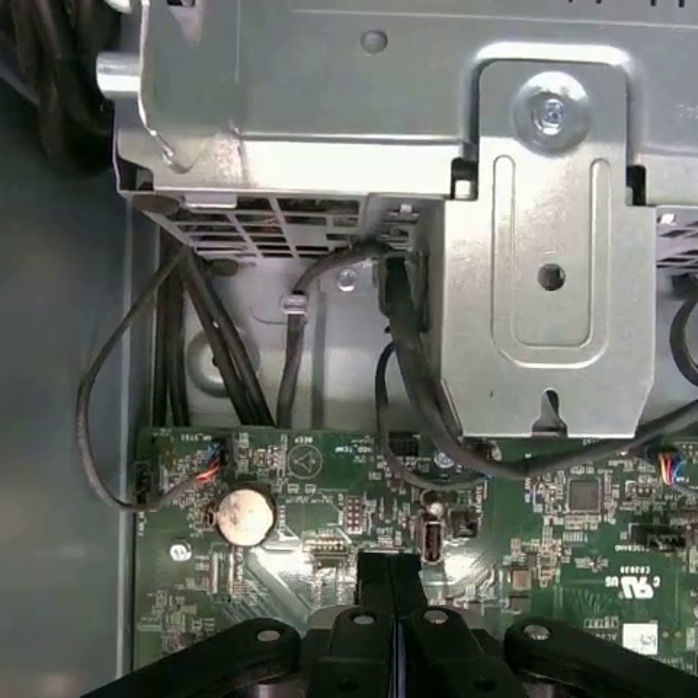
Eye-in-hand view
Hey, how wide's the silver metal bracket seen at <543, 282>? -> Roughly 50 millimeters
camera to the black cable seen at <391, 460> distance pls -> Roughly 206 millimeters
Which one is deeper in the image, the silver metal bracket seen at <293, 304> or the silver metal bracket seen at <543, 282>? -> The silver metal bracket seen at <293, 304>
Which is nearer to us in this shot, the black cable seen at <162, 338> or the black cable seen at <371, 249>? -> The black cable seen at <371, 249>
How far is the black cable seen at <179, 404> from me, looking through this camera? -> Roughly 218 millimeters
